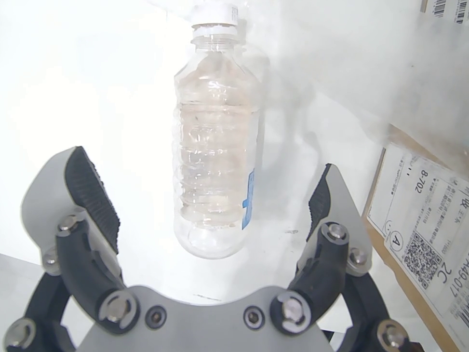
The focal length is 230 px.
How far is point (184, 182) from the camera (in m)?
0.168
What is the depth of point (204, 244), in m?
0.177
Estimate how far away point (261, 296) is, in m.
0.060
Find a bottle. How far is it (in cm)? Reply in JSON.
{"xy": [217, 111], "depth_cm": 14.1}
